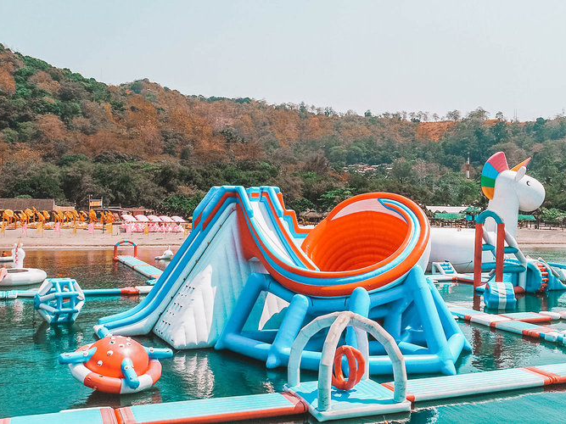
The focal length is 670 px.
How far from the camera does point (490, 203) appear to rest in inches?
943

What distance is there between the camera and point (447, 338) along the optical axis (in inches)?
504

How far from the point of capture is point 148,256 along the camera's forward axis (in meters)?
34.9

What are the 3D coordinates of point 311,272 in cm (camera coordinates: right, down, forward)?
(51, 111, 1219)

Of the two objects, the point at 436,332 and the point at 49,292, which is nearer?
the point at 436,332

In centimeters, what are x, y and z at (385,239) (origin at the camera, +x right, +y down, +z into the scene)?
(237, 64, 1533)

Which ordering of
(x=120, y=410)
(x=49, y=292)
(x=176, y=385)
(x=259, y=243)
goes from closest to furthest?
(x=120, y=410) < (x=176, y=385) < (x=259, y=243) < (x=49, y=292)

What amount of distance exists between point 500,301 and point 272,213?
27.9 ft

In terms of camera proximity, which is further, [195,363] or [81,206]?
[81,206]

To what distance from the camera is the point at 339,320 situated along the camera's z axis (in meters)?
9.36

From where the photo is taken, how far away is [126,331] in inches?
560

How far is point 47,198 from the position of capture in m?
77.0

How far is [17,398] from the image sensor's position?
10241mm

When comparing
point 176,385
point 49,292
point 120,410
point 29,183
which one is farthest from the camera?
point 29,183

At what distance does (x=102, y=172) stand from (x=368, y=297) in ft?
237

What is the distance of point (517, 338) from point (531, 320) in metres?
2.28

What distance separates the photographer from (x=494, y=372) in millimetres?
11402

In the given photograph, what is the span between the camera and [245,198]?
45.7ft

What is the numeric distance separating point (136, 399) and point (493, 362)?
6.87 metres

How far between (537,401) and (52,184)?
241ft

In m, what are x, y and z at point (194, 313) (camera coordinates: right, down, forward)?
(-1.75, 2.01, 13.30)

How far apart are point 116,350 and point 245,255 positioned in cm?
407
